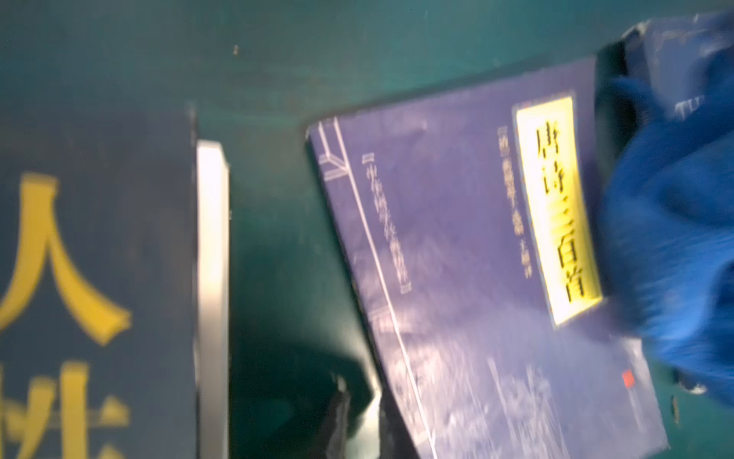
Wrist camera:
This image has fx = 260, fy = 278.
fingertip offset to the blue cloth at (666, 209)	right 13.4 cm / up 4.7 cm / forward 4.5 cm
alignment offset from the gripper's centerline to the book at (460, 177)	right 4.0 cm / up 6.0 cm
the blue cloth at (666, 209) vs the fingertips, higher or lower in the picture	higher
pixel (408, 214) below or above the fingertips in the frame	above
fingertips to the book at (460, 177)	8.4 cm
